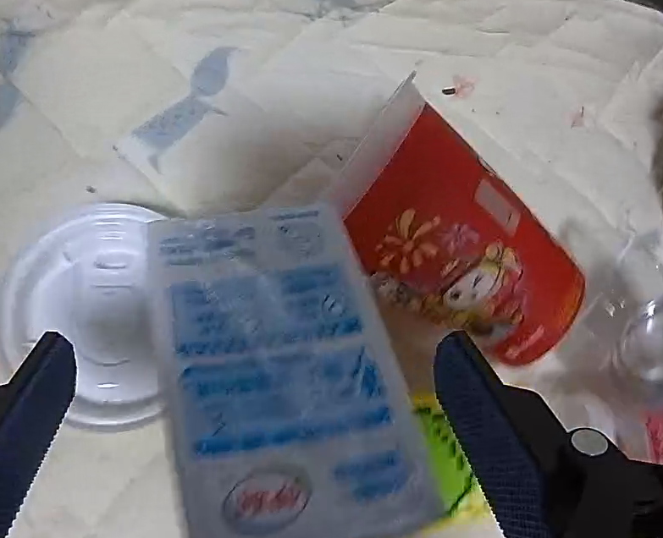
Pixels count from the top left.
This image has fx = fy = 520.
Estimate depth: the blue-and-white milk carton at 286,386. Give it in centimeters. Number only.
13

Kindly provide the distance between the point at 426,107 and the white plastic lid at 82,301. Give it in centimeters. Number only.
16

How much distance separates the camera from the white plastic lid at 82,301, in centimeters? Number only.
21

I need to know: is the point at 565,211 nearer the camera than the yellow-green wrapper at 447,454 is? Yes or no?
No.

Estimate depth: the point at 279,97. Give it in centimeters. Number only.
27

